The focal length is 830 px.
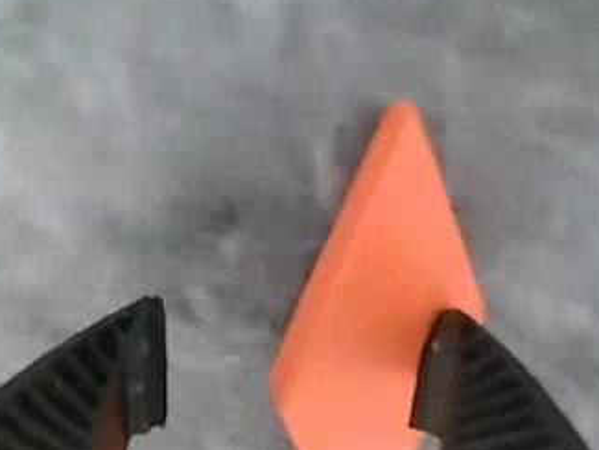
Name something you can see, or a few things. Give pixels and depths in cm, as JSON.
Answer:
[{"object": "orange parallelogram", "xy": [376, 307], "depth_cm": 12.0}]

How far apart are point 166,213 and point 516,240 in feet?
0.174

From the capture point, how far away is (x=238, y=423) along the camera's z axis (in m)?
0.136

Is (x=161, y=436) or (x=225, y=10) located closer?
(x=225, y=10)

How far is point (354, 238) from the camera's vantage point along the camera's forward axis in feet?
0.381

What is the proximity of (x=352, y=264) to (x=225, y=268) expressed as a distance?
0.021 m

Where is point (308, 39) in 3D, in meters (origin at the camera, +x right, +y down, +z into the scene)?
(0.001, -0.025, 0.114)

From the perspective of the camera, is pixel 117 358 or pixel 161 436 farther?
pixel 161 436

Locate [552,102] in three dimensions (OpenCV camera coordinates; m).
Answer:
(0.036, -0.018, 0.121)

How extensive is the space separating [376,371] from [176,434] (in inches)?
1.39

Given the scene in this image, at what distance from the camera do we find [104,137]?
0.380ft

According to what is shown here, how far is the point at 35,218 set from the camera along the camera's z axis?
0.391 ft

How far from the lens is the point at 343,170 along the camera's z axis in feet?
0.399

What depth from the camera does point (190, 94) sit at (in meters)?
0.115

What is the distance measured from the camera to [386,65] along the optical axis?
11.6cm

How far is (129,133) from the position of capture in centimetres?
11.6
